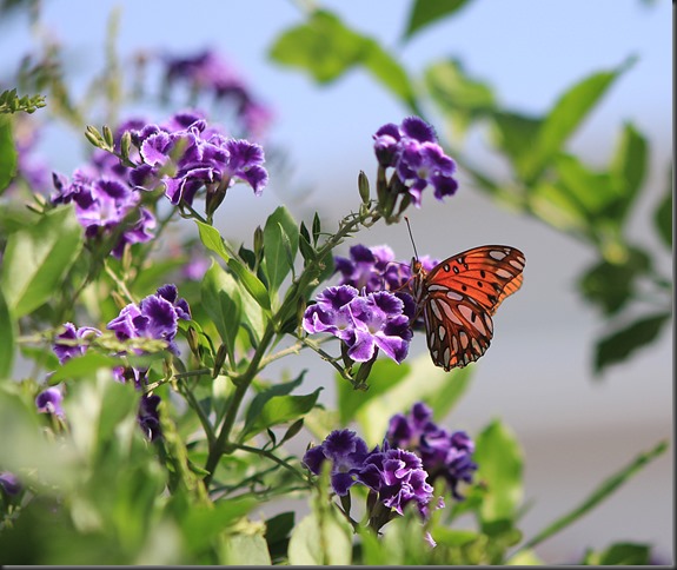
Question: What's the range from the camera to the purple flower at x=196, y=161 in cm? Digits only.
Answer: 46.5

Question: Which is at less depth: the butterfly at x=464, y=300 or the green stem at x=234, y=406?
Answer: green stem

Question: At what distance from the camera does the clump of blossoms at x=125, y=329 appear in cm? Digits only.
Answer: 43.5

